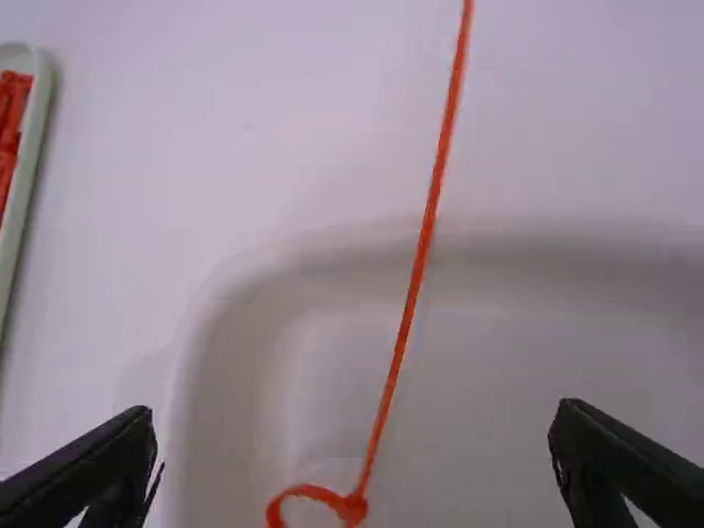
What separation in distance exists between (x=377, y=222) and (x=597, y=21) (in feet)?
0.39

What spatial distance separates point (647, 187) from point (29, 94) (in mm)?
346

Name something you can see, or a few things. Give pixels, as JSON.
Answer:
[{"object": "tie", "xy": [417, 265]}]

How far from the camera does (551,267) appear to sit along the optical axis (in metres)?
0.14

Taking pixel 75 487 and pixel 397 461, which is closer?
pixel 75 487

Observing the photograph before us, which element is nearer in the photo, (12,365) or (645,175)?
(645,175)

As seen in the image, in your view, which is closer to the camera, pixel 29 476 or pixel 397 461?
pixel 29 476

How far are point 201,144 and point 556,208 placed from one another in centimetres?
17.3

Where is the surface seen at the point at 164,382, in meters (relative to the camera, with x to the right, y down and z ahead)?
(-0.089, 0.053, 0.203)

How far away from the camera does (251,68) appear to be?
22.4cm

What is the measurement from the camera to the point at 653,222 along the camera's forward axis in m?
0.15

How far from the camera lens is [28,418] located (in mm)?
226

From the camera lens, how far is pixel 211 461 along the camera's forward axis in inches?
6.16

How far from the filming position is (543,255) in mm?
136

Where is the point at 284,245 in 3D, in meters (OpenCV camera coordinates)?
(-0.031, -0.011, 0.196)

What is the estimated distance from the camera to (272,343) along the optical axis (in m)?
0.18

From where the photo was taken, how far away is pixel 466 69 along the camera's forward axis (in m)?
0.18

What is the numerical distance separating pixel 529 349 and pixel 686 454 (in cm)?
5.3
